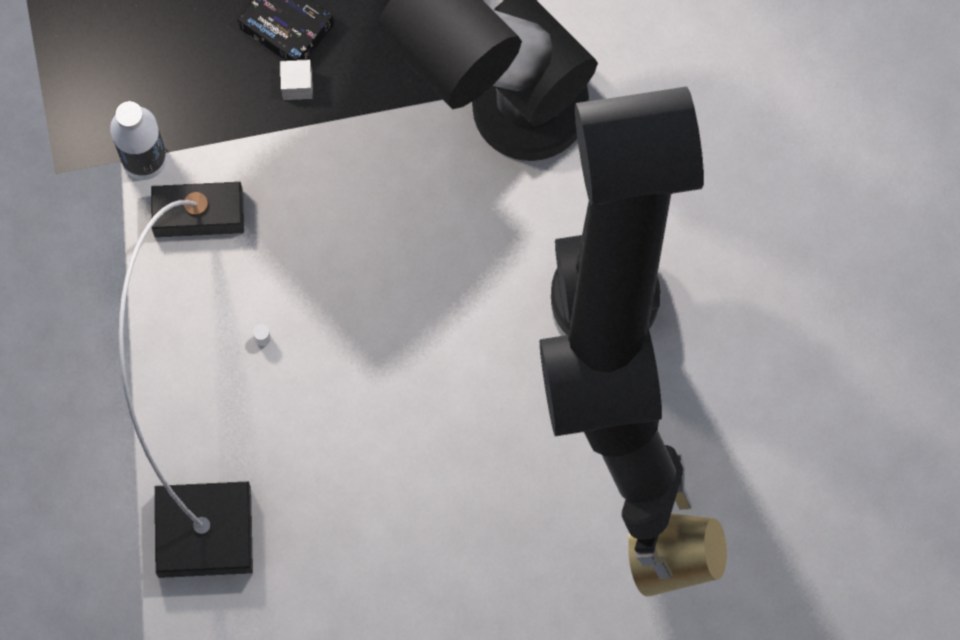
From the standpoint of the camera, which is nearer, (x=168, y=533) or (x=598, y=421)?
(x=598, y=421)

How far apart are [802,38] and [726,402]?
46.8 cm

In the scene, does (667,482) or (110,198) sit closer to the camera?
(667,482)

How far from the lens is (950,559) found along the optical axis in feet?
11.09

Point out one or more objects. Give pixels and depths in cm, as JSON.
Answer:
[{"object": "cap", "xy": [261, 335], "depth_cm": 344.9}, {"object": "block", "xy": [296, 80], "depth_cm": 353.5}]

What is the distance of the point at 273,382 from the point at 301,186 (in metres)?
0.24

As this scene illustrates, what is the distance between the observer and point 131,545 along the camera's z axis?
4.27 m

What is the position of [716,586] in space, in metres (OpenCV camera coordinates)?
(0.269, 0.303, 3.376)

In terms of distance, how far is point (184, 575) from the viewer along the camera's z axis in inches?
133.13

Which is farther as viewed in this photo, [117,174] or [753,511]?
[117,174]

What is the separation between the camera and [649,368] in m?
2.85

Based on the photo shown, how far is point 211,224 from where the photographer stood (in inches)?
137.14

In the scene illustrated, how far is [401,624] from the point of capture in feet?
11.05

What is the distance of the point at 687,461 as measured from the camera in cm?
342.1

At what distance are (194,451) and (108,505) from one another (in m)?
0.89

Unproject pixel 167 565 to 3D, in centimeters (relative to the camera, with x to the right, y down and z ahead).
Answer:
(-35.4, 27.8, 336.2)

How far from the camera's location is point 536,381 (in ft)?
11.33

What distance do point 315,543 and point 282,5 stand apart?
66.0cm
